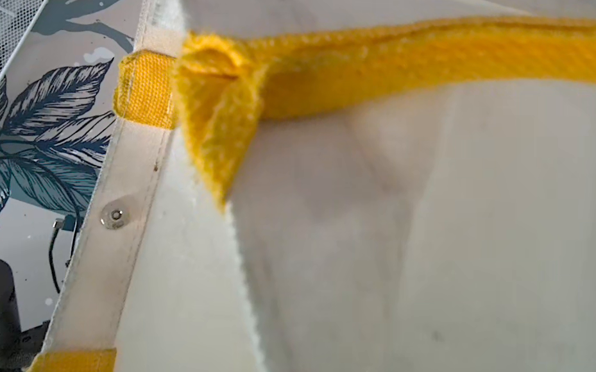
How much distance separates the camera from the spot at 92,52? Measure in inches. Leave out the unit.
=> 29.2
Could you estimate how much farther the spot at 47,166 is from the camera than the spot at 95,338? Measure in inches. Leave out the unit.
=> 20.3
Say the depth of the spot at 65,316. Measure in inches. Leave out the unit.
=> 9.0
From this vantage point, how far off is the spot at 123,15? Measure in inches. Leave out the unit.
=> 29.5
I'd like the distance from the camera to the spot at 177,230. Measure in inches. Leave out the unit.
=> 9.4
